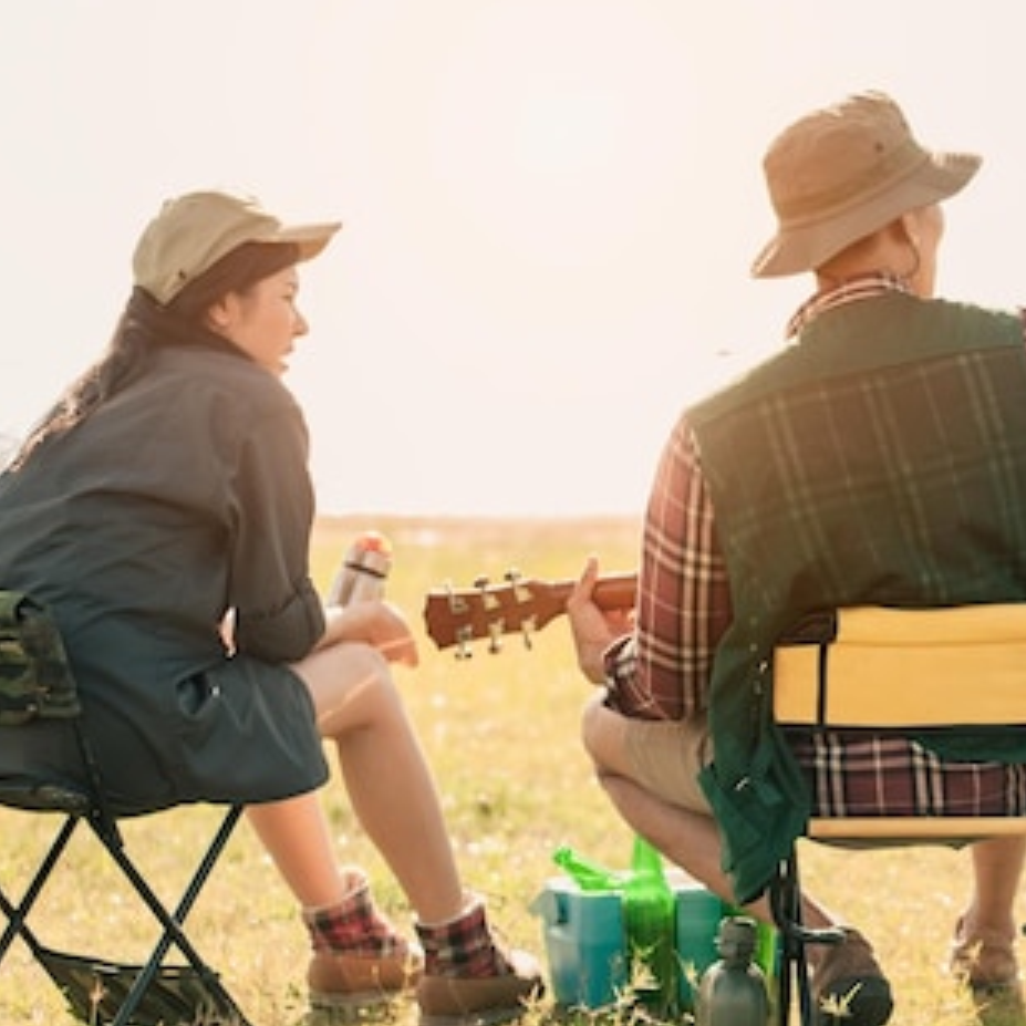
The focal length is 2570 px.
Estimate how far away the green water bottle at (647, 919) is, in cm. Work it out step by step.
Opposite edges: (644, 842), (653, 1017)
Actual size: about 32.9 cm
Apparent size = sqrt((653 - 644)^2 + (1017 - 842)^2) = 175 px
Depth = focal length * actual size / apparent size = 2570 * 32.9 / 175 = 483.2 cm
